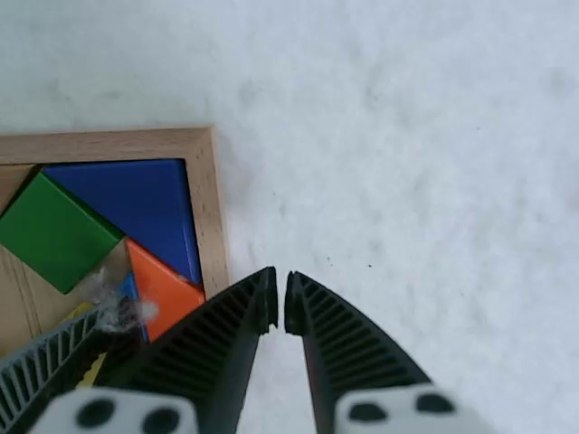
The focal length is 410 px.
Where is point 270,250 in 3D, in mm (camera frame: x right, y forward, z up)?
(-5, 155, -15)

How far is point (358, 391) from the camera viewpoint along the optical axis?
8.0cm

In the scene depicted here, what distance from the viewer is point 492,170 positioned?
0.14 meters

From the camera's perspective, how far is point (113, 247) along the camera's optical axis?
5.77 inches

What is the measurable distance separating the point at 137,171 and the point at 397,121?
8.6 cm

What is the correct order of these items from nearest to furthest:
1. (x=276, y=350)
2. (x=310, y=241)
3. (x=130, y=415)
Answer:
1. (x=130, y=415)
2. (x=310, y=241)
3. (x=276, y=350)

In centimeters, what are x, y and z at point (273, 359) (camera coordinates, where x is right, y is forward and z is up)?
(-0.5, 17.6, -6.4)

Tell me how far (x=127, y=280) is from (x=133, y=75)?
2.88 inches

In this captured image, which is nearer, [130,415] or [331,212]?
[130,415]

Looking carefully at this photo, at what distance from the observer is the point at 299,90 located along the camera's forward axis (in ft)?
0.43

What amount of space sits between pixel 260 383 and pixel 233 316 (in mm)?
93

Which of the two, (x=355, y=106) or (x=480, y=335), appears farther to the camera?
(x=480, y=335)

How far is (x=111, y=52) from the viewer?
132 millimetres

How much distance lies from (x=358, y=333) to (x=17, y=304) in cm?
15.0

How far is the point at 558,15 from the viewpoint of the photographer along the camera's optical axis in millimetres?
118

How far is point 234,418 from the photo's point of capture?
0.316 ft

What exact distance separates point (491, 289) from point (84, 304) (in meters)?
0.16

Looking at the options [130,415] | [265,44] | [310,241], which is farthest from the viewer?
[310,241]

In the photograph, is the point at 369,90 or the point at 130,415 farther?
the point at 369,90

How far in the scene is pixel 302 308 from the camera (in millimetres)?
110

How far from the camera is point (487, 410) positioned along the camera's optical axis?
0.18 m

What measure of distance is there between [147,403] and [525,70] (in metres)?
0.13

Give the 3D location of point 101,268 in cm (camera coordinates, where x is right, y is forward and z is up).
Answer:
(-6.8, 15.3, -2.2)
